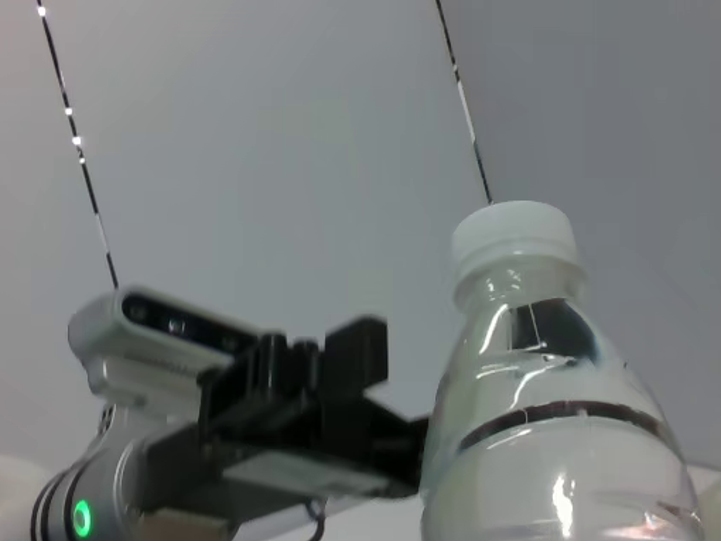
Need to know how much deeper the spot at (245, 85) is than the spot at (710, 493). Reply in plain English.
Answer:
Looks like 33.6 cm.
Estimate the distance between the camera and the spot at (646, 353). Reply in plain English.
Answer:
Roughly 75.6 cm.
Camera-to-spot at (23, 343) range? Reply in plain English.
Answer:
Approximately 78.2 cm.
What's the distance to the spot at (27, 396) from the camera position? Reply in plain English.
Answer:
Its depth is about 78.5 cm.
Find the distance between the spot at (287, 331) and the camera. Reply in plain English.
Answer:
Roughly 86.8 cm from the viewpoint.
How far back from the lens is the spot at (37, 156)? Reply in plain English.
Answer:
78.9 cm from the camera.
